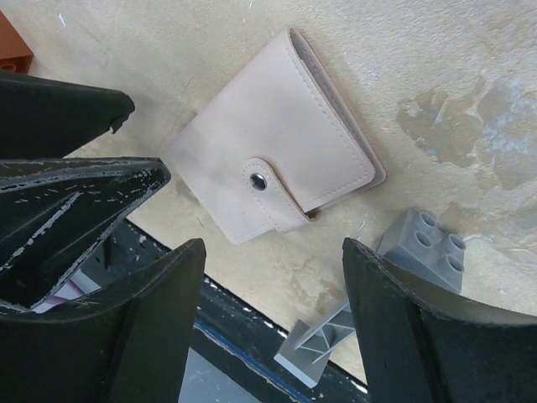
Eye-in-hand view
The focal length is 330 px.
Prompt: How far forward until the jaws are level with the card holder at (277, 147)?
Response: 4.0 centimeters

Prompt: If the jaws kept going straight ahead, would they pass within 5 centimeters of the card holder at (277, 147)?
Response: yes

